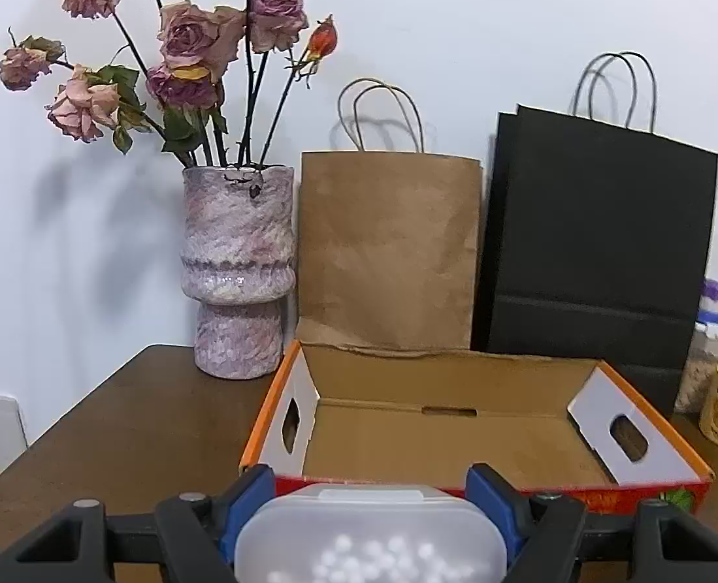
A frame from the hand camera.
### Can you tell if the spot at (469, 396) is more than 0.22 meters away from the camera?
Yes.

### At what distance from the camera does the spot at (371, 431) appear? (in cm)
Close to 46.2 centimeters.

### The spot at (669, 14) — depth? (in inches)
It's roughly 19.4 inches from the lens.

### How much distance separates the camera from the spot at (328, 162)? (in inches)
22.0 inches or so.

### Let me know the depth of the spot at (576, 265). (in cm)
It's 48.6 centimeters away.

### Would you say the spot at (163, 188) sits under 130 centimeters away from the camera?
Yes.

